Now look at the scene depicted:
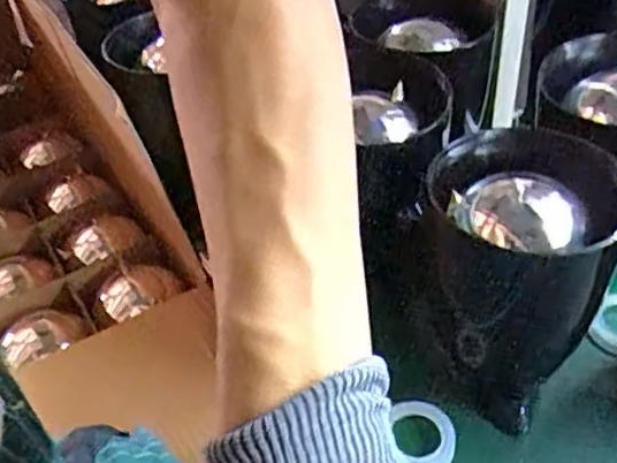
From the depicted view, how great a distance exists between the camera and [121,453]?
0.416 m

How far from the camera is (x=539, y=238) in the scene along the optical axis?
45.7 cm

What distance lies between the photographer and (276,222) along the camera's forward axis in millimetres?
221

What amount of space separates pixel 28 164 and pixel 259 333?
0.861 metres

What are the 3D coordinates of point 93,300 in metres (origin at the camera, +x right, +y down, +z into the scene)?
(-0.230, 0.073, 0.753)

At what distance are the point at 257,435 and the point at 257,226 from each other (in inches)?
2.48

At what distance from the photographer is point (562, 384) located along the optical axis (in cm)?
55.3

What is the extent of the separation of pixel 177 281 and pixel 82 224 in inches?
6.94

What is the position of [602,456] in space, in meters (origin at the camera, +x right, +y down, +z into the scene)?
(0.217, 0.166, 0.512)

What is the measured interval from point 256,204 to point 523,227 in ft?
0.947

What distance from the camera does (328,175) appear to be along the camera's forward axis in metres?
0.238

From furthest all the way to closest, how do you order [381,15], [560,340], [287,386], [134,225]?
[134,225] → [381,15] → [560,340] → [287,386]

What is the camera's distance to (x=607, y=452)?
0.515 metres

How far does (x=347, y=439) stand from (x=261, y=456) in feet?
0.086

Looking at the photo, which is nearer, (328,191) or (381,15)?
(328,191)

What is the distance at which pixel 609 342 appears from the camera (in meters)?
0.571

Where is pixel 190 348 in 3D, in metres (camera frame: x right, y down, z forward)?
(-0.119, 0.118, 0.709)

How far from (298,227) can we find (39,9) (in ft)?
2.029

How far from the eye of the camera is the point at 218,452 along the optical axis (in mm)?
208

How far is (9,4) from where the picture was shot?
1058 millimetres

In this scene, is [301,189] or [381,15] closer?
[301,189]

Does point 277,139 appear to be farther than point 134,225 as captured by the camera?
No

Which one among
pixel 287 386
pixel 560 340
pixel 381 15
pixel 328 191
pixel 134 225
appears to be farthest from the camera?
pixel 134 225
